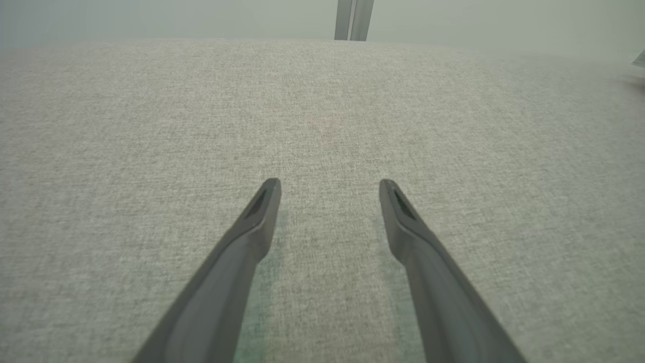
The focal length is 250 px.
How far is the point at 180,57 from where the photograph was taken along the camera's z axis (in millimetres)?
217

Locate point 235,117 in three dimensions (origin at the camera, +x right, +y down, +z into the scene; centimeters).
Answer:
(-5.6, -3.6, 15.9)

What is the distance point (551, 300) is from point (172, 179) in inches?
7.14

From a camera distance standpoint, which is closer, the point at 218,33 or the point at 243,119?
the point at 243,119

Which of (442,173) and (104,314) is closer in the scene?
(104,314)

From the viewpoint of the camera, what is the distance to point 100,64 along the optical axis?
202 millimetres

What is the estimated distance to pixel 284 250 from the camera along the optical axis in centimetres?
10.4

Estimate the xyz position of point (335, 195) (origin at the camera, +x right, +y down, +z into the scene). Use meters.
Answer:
(0.007, 0.011, 0.123)

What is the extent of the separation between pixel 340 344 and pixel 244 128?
0.403 ft

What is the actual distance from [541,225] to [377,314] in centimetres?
10.0

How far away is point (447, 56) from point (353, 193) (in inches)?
9.03

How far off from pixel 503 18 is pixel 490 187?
0.689 metres

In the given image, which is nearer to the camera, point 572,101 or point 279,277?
point 279,277

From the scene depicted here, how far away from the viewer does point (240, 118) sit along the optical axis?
0.519 feet

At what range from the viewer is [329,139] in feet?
0.494

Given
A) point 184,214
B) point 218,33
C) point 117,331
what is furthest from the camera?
point 218,33

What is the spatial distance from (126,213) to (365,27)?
606 mm

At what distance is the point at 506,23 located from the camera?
592mm

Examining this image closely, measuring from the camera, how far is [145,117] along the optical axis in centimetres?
15.3

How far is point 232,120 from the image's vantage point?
15.6cm

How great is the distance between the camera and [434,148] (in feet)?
0.498

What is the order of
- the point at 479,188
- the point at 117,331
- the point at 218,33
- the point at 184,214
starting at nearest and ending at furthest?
the point at 117,331 → the point at 184,214 → the point at 479,188 → the point at 218,33

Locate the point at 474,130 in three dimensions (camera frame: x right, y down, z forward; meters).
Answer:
(0.106, -0.030, 0.168)
